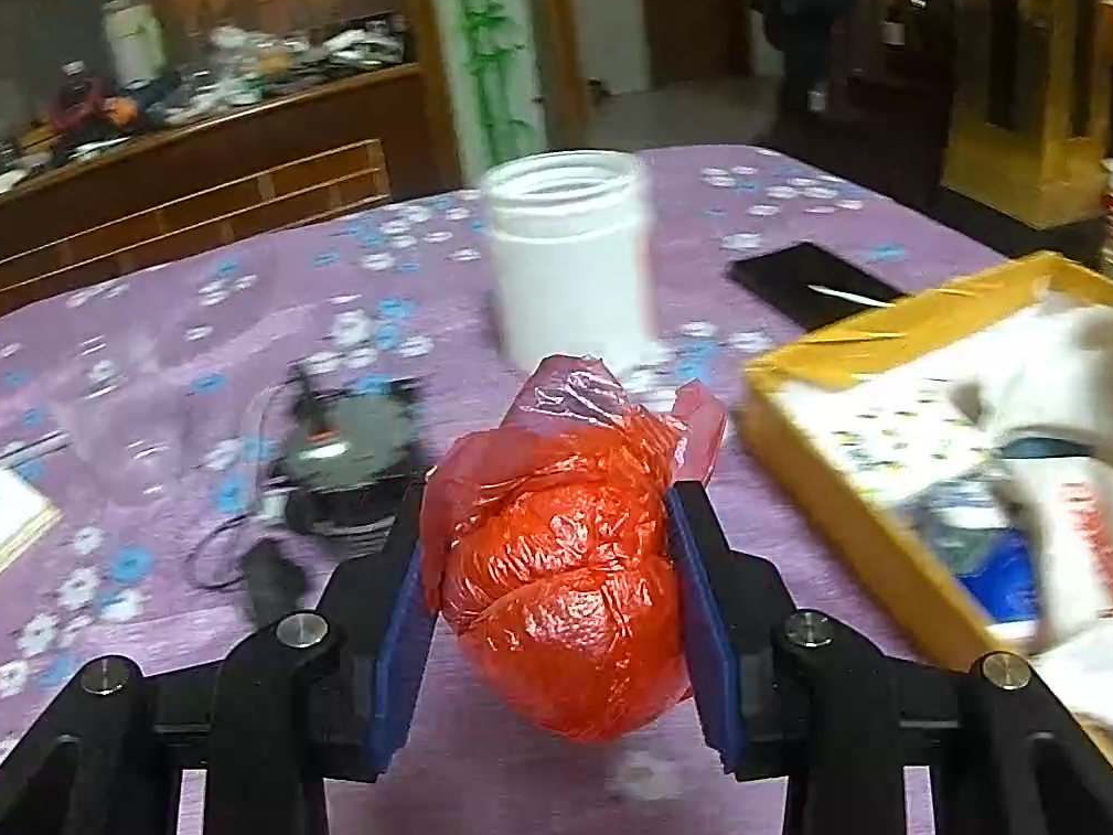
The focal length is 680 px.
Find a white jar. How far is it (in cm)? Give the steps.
Pixel: (571, 253)
Endpoints: (490, 271), (649, 260)
Span in the image = √((649 - 490)² + (271 - 260)²) = 159 px
Physical span ≈ 8.3 cm
Depth = focal length · physical span / span in the image = 680 · 8.3 / 159 = 35.5 cm
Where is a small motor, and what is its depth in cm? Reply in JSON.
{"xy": [351, 451], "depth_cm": 25.0}
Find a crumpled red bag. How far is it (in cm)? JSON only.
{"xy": [560, 573], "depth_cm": 10.1}
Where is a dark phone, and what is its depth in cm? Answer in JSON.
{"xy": [809, 280], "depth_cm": 42.6}
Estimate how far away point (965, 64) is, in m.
1.832
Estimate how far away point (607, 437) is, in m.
0.118
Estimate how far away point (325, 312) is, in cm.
47.2
